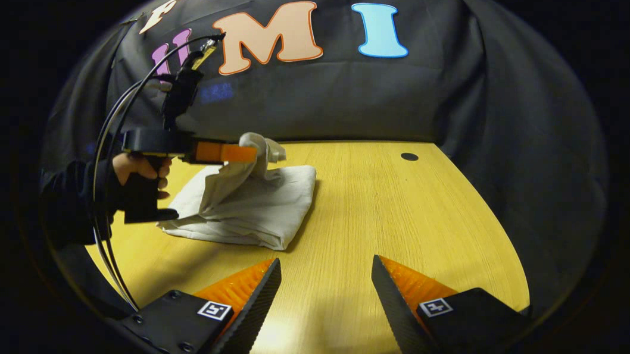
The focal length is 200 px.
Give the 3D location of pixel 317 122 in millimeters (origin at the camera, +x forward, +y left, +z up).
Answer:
(651, -8, 218)

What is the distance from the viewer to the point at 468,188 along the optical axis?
1.200ft

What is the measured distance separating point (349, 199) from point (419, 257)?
7.68 inches

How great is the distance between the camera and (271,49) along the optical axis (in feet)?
1.615

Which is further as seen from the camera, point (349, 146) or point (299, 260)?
point (349, 146)

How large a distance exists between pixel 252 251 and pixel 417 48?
814 millimetres

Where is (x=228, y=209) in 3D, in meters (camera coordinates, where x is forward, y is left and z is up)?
(0.332, 0.162, -0.067)

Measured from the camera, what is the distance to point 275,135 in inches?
27.60

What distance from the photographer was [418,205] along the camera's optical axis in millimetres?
343

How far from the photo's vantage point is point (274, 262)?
136mm

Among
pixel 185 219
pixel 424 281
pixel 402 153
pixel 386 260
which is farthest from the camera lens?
pixel 402 153

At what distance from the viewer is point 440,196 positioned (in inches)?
14.06

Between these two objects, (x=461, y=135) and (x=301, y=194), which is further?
(x=461, y=135)

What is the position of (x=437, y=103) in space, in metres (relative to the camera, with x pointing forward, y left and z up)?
(0.547, -0.441, 0.308)

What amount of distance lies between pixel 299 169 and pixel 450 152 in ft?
2.029

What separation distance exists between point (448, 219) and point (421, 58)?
607mm

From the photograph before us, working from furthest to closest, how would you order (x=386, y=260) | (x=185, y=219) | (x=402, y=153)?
1. (x=402, y=153)
2. (x=185, y=219)
3. (x=386, y=260)

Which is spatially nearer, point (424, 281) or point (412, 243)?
point (424, 281)

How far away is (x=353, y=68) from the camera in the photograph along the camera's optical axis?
528mm

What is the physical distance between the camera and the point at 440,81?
1.644ft

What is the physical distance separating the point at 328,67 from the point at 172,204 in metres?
0.653

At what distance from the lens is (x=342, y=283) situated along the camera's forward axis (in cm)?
22.0

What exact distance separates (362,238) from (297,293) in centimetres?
14.2
